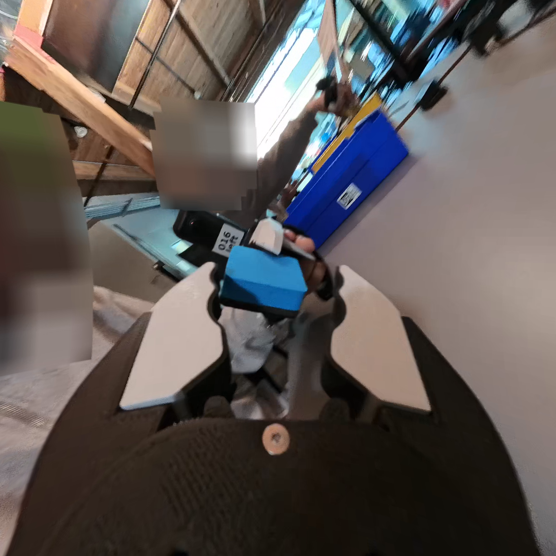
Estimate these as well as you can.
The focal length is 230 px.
Query: Who's farther from the camera here, the blue bin @ (346,192) or the block @ (261,280)? Format: JSON
Result: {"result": "blue bin"}
Query: I'd like to know the distance between the blue bin @ (346,192) and the block @ (261,280). (in mm) Format: JSON
Result: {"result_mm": 422}
Query: Report the point-to-point distance between point (485,274) and point (331,361). (in mm) Format: JSON
Result: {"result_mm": 165}
